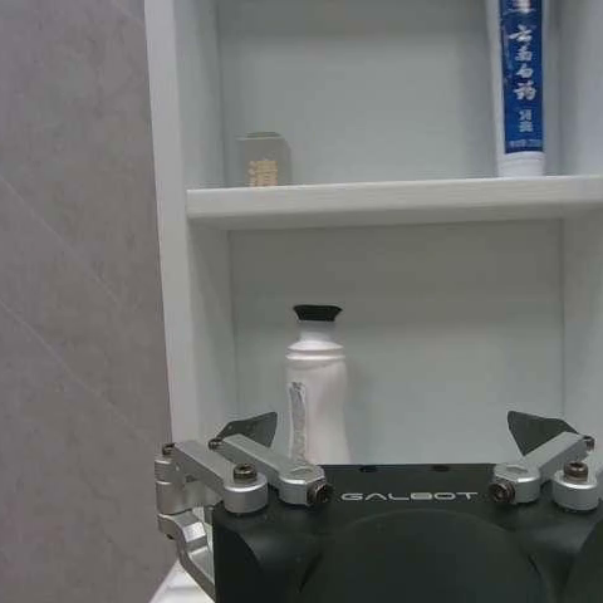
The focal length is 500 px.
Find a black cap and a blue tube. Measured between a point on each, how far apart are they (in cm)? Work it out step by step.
Black cap: pixel (318, 313), depth ~ 33.1 cm
Blue tube: pixel (519, 82), depth ~ 34.0 cm
Difference in the image plane ~ 21.1 cm
Depth difference = 34.0 - 33.1 = 0.9 cm
Total distance = sqrt(difference in the image plane**2 + depth difference**2) = sqrt(21.1**2 + 0.9**2) = 21.1 cm
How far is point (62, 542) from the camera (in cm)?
42.2
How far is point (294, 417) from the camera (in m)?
0.328
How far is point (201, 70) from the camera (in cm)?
33.7
